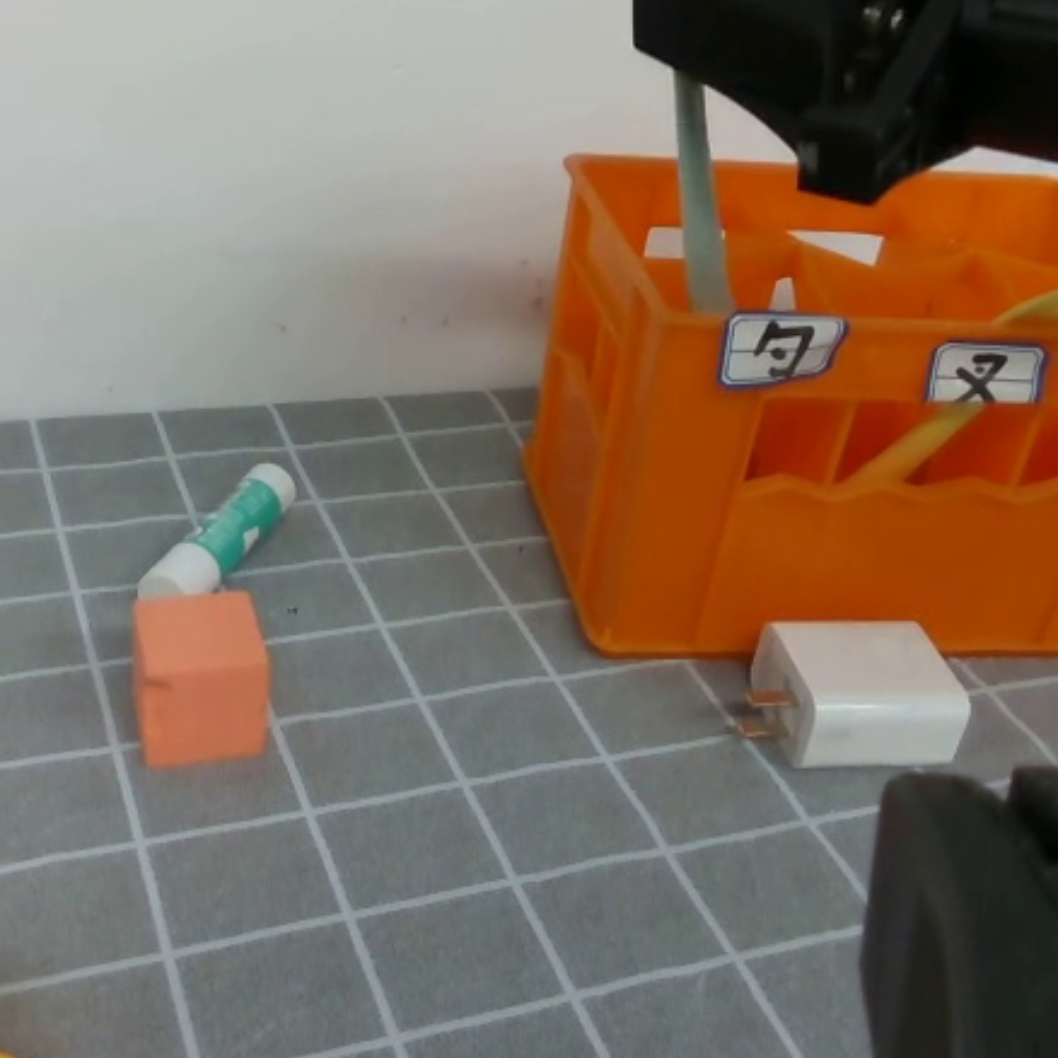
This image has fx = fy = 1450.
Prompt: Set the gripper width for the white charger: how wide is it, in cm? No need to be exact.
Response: About 5 cm across.

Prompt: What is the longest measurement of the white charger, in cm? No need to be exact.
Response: 7 cm or so.

